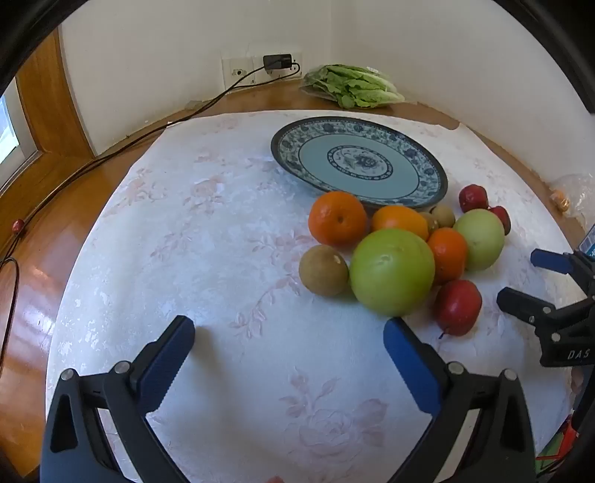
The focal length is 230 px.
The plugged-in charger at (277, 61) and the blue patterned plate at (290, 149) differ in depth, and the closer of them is the blue patterned plate.
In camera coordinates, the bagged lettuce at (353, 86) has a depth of 324 mm.
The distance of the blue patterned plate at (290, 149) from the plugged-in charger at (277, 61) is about 402 mm.
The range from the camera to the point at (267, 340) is 109 mm.
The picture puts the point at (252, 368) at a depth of 100 mm.
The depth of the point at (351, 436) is 78 mm.
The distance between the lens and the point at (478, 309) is 87 mm.
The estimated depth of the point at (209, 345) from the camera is 106 mm.
